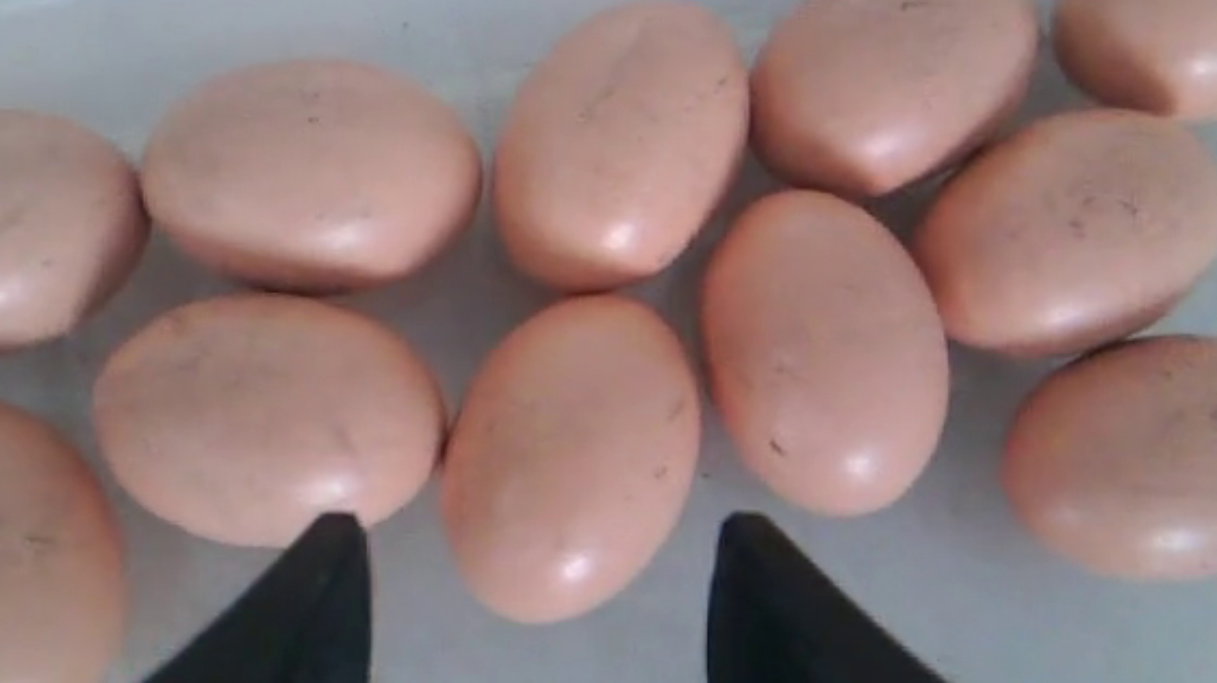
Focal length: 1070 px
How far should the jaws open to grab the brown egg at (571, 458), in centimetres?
~3.9 cm

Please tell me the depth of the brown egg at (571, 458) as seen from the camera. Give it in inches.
~6.5 in

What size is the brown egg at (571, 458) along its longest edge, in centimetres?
~5.5 cm

